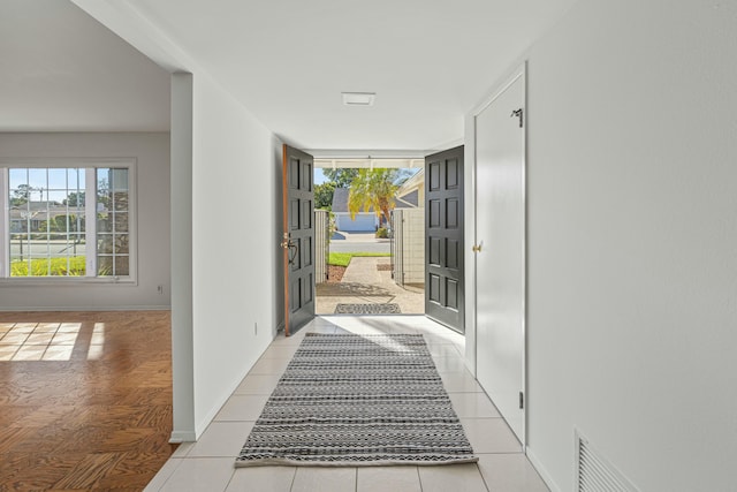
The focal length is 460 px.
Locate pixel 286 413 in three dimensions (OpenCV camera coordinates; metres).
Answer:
(-0.55, 1.12, 3.11)

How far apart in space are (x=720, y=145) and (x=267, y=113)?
11.7 ft

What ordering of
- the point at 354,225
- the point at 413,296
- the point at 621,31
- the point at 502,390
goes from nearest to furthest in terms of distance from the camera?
1. the point at 621,31
2. the point at 502,390
3. the point at 413,296
4. the point at 354,225

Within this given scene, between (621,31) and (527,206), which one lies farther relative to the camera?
(527,206)

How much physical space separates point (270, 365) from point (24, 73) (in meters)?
3.27

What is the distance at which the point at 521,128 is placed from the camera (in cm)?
267

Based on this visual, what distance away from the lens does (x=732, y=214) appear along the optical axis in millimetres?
1100

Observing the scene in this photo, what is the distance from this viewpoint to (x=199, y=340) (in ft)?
9.39

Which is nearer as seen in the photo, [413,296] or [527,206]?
[527,206]

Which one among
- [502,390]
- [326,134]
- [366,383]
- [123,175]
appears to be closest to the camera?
[502,390]

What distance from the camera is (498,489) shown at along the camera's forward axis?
2221mm

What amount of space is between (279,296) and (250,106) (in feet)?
7.75

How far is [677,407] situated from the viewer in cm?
129

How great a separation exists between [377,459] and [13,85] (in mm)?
4646

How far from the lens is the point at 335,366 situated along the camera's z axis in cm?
408

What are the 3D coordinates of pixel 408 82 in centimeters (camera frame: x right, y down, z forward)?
(27, -113, 319)

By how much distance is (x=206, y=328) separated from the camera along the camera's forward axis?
2.99 meters

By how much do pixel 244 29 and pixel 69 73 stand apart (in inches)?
102

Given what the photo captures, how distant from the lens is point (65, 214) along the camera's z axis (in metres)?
6.77

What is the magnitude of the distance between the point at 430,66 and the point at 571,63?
104cm

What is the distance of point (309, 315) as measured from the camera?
5887 mm

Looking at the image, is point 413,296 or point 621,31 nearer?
point 621,31

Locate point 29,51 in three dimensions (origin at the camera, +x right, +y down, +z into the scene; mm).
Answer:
(-2500, -1434, 3418)
